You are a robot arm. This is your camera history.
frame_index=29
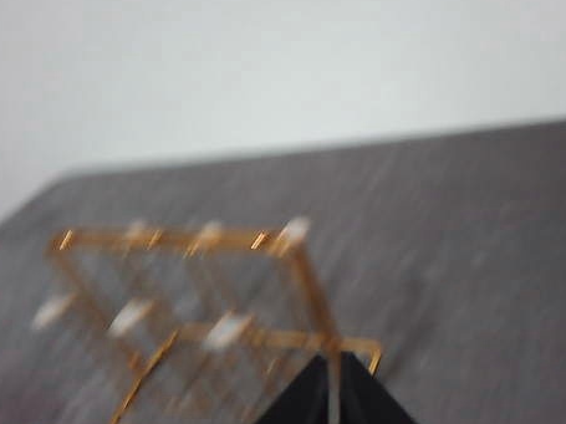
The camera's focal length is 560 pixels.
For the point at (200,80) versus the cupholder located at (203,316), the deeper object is the point at (200,80).
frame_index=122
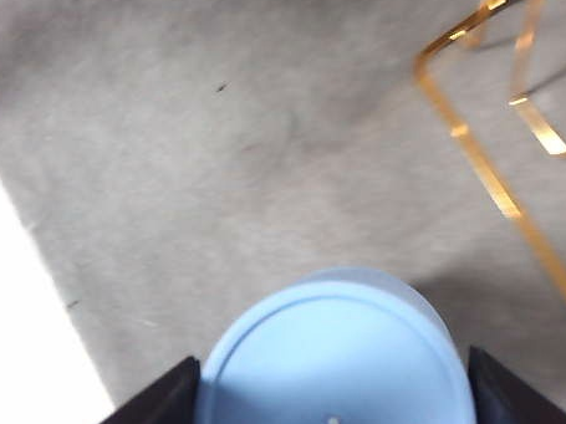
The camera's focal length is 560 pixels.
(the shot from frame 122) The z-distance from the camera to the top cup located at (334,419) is 10.5 centimetres.
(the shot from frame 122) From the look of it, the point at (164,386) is 10.3 centimetres from the camera.
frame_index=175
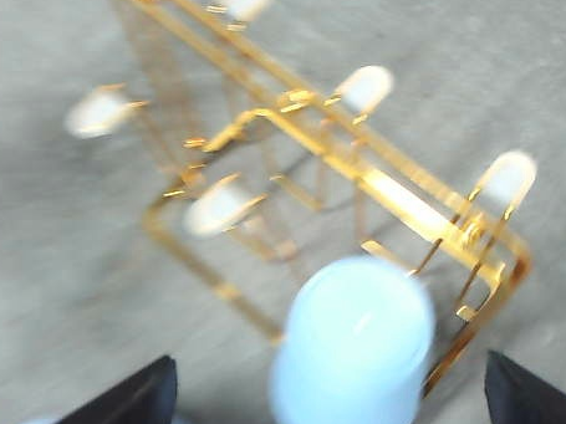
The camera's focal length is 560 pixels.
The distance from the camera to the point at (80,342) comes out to 38.1 centimetres.
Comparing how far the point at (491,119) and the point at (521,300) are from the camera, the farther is the point at (491,119).
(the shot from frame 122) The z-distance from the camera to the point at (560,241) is 29.0 centimetres.
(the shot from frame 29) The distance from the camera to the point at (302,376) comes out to 10.7 centimetres.
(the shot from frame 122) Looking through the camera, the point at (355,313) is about 10.6 centimetres away.
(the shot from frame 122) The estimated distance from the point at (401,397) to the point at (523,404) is 2.2 centimetres.
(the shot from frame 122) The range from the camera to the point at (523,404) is 9.0 centimetres.
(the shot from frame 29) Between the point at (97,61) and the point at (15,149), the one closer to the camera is the point at (97,61).
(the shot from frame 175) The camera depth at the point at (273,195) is 40.8 centimetres.
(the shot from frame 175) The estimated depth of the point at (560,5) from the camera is 44.0 centimetres.
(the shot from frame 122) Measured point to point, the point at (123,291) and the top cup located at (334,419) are 26.3 centimetres apart.
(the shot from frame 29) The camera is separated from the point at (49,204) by 99.2 centimetres.
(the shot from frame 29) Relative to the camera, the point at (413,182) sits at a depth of 67.0 centimetres.
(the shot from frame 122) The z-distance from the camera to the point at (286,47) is 34.8 centimetres.
